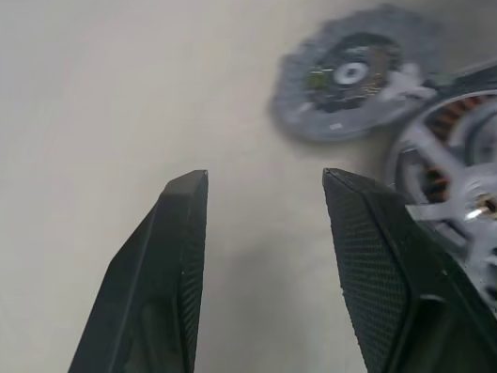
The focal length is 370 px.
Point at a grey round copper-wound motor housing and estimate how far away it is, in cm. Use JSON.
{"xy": [365, 71], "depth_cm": 18.8}
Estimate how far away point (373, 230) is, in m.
0.070
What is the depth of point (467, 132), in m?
0.146
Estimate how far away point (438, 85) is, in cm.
15.9
